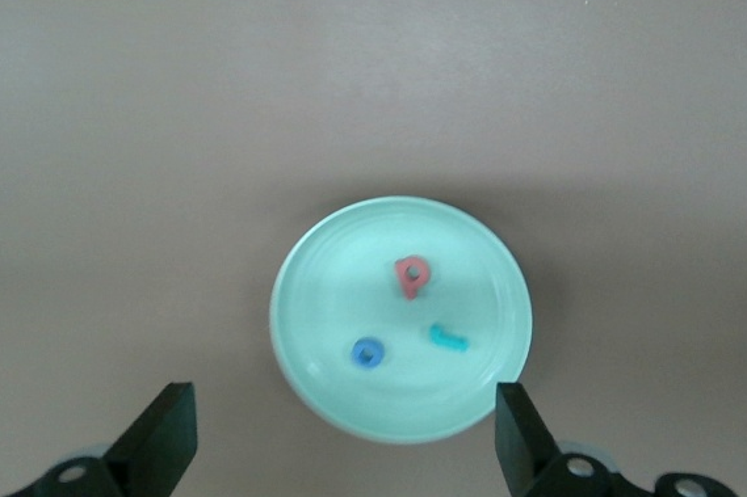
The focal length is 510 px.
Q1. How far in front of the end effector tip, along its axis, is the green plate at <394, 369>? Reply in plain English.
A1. Projected onto the approach axis, the distance from the fingertips to the green plate at <394, 369> comes to 9.6in.

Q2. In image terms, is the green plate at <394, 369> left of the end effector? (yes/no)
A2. no

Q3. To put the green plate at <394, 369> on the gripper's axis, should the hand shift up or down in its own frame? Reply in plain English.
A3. To aim directly at the green plate at <394, 369>, the end effector must shift, in its own frame, down.

